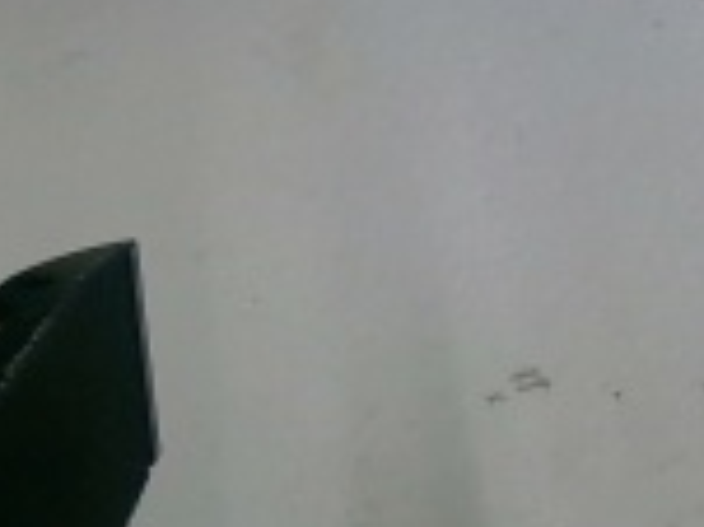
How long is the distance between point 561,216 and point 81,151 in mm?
134

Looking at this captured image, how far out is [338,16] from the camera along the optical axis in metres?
0.310

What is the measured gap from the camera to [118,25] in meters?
0.314

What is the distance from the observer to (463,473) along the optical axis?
234mm

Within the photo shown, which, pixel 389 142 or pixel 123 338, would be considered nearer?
pixel 123 338

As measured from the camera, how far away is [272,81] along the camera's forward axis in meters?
0.298

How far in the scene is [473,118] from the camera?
28.6cm

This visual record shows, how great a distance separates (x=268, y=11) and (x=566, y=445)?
0.161 meters

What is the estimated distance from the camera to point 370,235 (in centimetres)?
26.9

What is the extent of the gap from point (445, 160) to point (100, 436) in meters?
0.199

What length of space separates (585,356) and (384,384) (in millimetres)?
50

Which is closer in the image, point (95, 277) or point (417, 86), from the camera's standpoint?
point (95, 277)

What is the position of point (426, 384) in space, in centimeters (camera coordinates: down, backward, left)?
(2.9, -24.6, -1.9)

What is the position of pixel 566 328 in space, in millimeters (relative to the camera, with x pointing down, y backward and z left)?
(16, -251, -54)

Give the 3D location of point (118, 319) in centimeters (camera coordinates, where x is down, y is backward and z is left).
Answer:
(0.5, -9.7, 2.2)

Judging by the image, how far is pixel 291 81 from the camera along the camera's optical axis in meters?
0.298

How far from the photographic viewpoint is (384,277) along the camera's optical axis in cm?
26.3

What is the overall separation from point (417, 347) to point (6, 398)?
0.181 metres

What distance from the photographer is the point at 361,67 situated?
0.299m

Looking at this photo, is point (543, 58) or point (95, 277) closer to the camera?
point (95, 277)

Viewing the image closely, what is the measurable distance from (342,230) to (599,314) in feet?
0.231
